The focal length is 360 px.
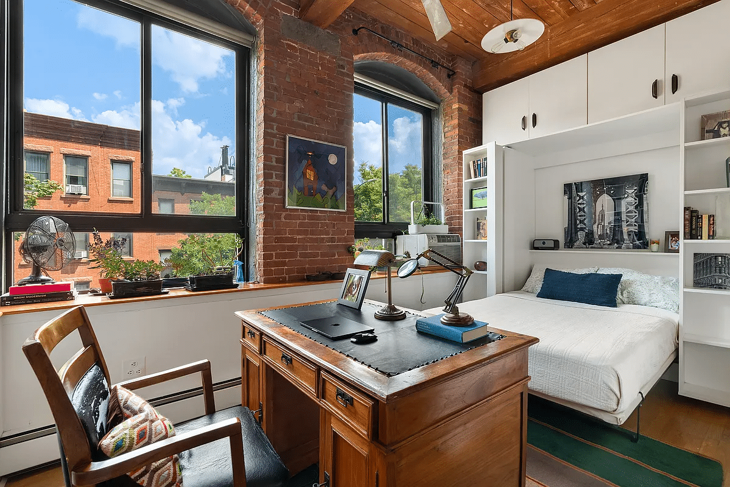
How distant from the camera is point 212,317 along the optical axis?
2453 millimetres

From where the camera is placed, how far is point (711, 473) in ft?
5.89

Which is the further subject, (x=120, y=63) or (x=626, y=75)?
(x=626, y=75)

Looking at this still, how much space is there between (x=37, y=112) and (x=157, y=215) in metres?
0.90

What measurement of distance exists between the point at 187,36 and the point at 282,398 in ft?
9.07

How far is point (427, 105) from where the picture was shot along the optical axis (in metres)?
4.41

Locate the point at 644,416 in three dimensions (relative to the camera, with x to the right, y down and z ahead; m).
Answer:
(1.85, 1.15, 2.40)

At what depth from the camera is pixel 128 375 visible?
214 cm

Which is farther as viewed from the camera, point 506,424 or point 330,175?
point 330,175

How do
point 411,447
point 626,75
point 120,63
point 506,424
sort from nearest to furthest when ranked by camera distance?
point 411,447
point 506,424
point 120,63
point 626,75

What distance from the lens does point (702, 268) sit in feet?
8.84

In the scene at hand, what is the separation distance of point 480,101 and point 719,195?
8.68 ft

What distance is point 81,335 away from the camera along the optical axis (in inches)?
50.4

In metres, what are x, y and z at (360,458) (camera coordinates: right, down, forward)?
(-0.01, 0.64, 1.08)

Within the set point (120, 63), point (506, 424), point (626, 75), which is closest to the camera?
point (506, 424)

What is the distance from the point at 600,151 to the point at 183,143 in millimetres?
3805

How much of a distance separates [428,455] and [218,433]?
0.63 m

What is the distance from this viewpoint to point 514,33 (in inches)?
102

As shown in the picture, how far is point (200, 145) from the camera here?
286 cm

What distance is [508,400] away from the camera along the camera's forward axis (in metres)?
1.37

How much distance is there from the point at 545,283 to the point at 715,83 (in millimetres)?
1996

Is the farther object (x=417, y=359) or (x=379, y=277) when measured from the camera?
(x=379, y=277)

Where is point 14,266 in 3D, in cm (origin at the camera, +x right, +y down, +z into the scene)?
(-216, 14, 224)
